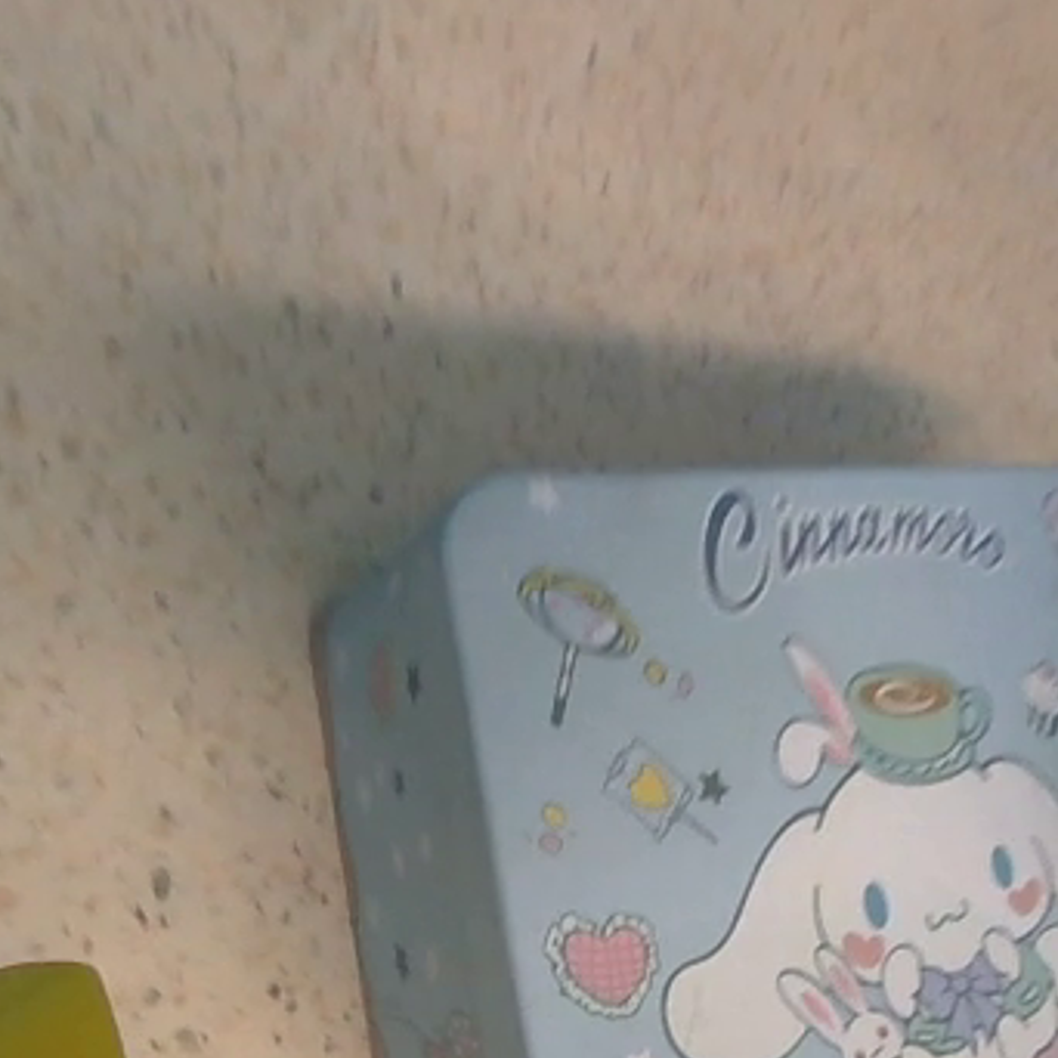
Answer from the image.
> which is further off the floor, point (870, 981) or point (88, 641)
Point (870, 981)
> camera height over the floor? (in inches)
9.6 inches
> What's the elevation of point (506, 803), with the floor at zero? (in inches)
3.0 inches
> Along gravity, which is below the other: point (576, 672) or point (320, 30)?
Point (320, 30)
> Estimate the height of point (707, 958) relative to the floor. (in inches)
3.0 inches
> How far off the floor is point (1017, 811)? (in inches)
3.0 inches
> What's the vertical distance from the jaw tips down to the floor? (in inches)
6.3 inches
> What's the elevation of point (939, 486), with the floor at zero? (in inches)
3.0 inches
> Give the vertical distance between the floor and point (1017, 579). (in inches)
3.0 inches
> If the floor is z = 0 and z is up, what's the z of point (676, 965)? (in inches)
3.0 inches
